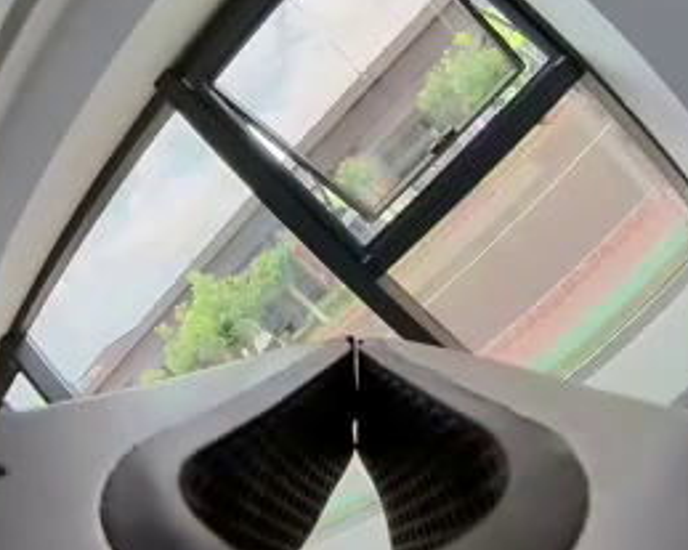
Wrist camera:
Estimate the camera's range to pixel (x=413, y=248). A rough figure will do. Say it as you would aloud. one hundred thirty centimetres
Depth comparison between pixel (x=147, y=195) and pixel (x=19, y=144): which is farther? pixel (x=147, y=195)
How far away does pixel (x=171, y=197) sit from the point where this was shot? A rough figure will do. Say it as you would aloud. one hundred thirty-four centimetres
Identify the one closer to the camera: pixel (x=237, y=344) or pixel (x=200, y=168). pixel (x=200, y=168)
